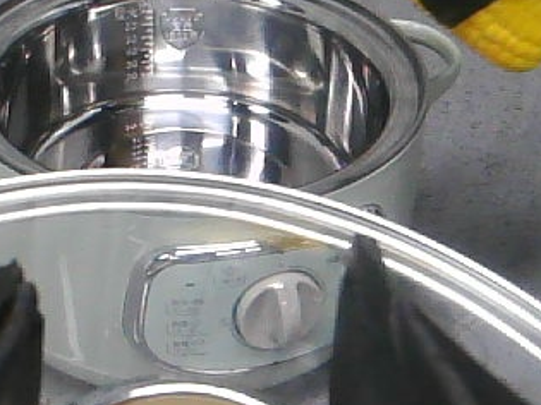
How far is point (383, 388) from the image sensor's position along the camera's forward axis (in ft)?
0.335

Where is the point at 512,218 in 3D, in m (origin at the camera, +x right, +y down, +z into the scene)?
(0.153, 0.010, 0.552)

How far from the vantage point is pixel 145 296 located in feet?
1.136

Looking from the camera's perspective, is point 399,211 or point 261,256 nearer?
point 261,256

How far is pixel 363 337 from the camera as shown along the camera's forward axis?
0.367 ft

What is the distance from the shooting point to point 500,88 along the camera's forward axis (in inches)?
26.81

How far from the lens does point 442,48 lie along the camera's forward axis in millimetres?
468

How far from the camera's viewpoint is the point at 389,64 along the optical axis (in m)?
0.433

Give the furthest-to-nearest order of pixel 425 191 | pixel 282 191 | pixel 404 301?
pixel 425 191 > pixel 282 191 > pixel 404 301

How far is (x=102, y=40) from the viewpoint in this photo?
0.493 meters

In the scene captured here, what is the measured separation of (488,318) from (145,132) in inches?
14.04

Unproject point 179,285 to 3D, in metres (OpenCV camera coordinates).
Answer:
(-0.037, 0.034, 0.341)

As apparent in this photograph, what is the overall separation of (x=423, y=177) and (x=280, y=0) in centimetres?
16.3

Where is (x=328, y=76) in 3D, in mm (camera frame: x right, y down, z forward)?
(33, -72, 482)

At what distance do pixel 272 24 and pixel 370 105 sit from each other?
0.100m

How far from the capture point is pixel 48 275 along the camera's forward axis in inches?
13.99

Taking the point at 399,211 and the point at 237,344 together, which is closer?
the point at 237,344

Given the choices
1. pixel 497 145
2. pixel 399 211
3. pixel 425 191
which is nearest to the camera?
pixel 399 211

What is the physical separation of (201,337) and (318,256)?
60 millimetres

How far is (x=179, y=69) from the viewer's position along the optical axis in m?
0.520

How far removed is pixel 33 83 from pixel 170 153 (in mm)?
96

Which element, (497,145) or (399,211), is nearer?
(399,211)

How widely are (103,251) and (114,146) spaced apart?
17.3cm
